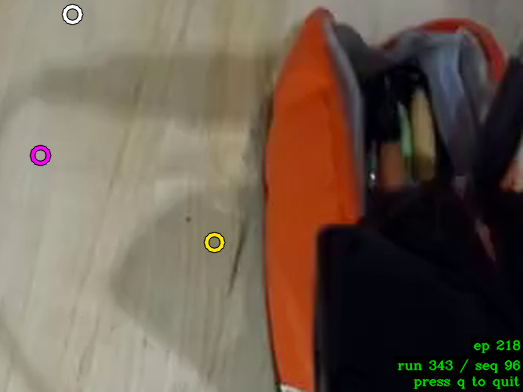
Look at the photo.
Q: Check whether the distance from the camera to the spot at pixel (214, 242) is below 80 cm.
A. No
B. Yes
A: B
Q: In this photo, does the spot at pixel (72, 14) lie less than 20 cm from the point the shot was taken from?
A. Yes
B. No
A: B
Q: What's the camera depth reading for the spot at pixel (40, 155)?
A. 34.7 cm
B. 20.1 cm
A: A
